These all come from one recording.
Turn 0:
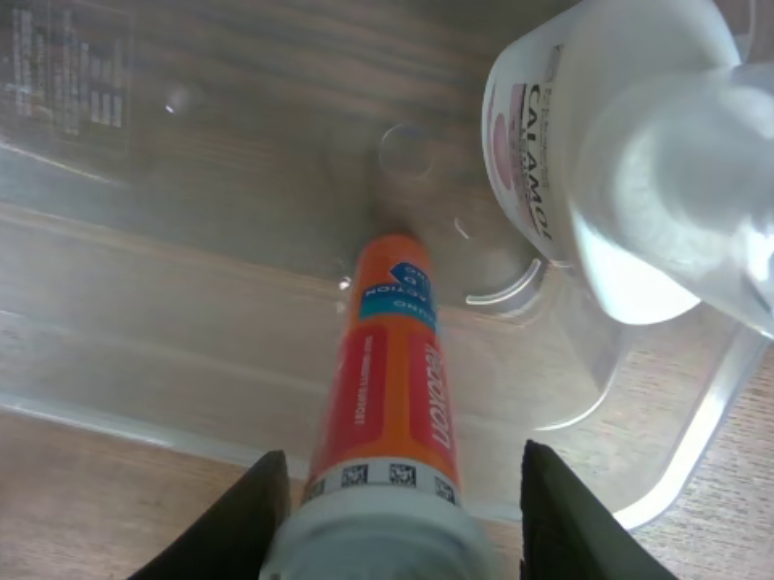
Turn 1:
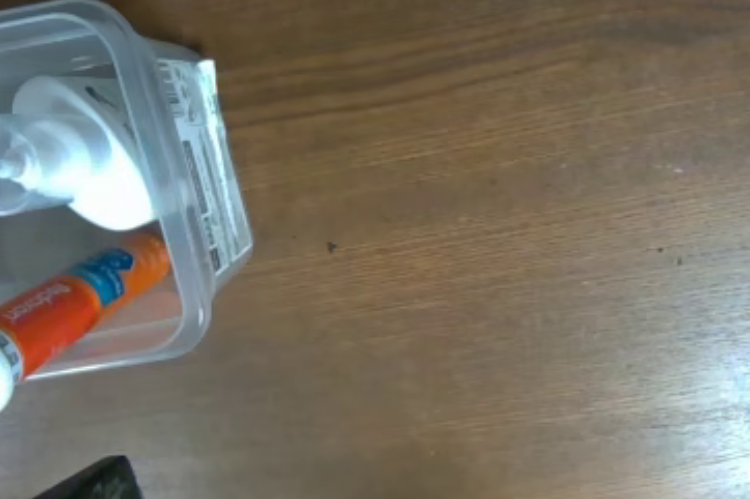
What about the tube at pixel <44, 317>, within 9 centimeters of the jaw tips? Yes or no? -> no
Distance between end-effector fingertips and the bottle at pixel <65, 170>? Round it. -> about 19 centimeters
